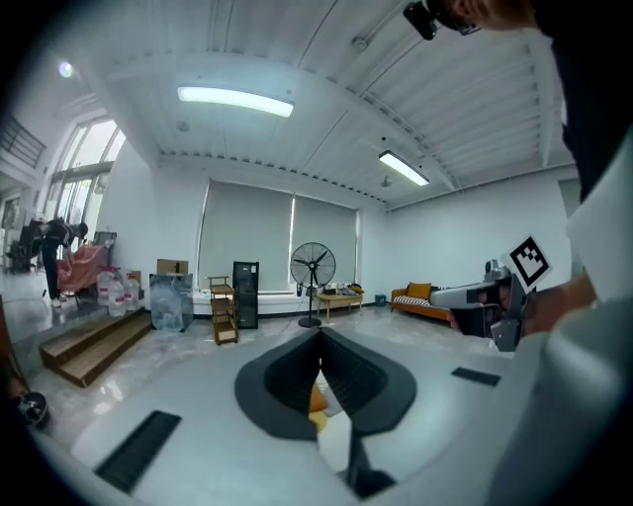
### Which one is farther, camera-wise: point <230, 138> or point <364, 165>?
Point <364, 165>.

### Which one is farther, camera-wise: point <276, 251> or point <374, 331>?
Point <276, 251>.

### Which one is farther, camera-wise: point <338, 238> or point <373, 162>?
Point <338, 238>.

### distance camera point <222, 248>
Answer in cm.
250 centimeters.

